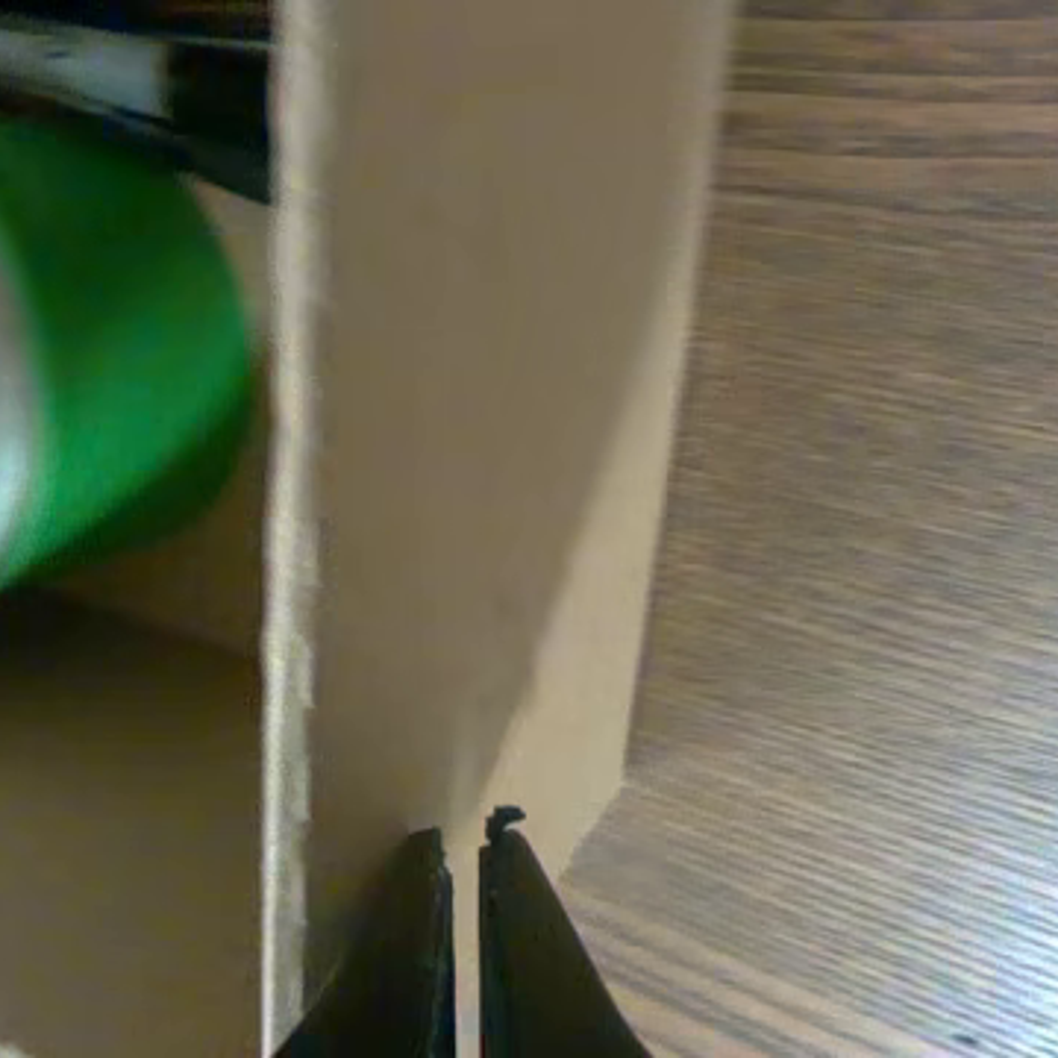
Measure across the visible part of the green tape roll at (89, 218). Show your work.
Real size ≈ 8.0 cm
Edge pixels: (6, 121), (137, 542)
Apparent size = √((137 - 6)² + (542 - 121)²) = 441 px
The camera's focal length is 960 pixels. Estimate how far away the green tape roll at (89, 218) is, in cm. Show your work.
Distance = focal length · real size / apparent size = 960 · 8.0 / 441 = 17.4 cm
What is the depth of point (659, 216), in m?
0.137
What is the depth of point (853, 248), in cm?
14.0
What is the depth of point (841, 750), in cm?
15.8
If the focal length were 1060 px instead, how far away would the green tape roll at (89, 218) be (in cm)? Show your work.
Distance = focal length · real size / apparent size = 1060 · 8.0 / 441 = 19.2 cm
